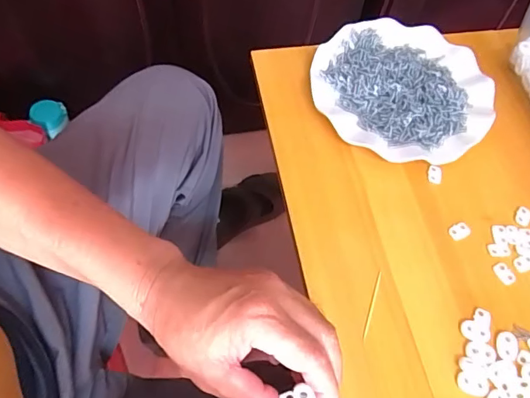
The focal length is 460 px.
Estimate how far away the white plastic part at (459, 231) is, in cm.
41.7
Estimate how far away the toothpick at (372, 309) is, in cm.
37.8
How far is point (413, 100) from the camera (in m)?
0.470
